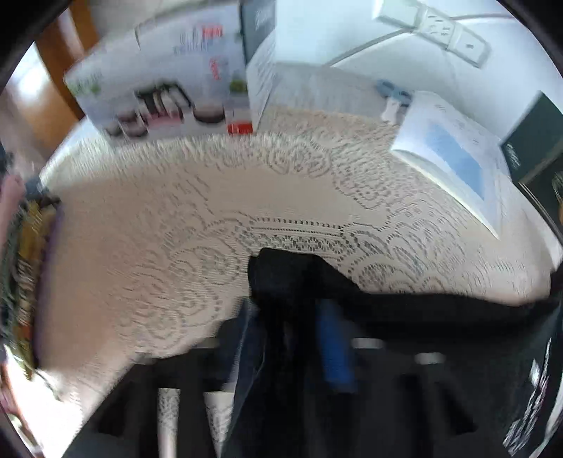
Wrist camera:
Q1. Is point 254,237 or is point 429,125 the farther one from the camera?
A1. point 429,125

Q2. I'm wondering how far point 429,125 is from point 254,237. Roughly is fine.
A2. 25 centimetres

Q3. Estimate depth: point 268,112. Roughly is fine.
A3. 22 centimetres

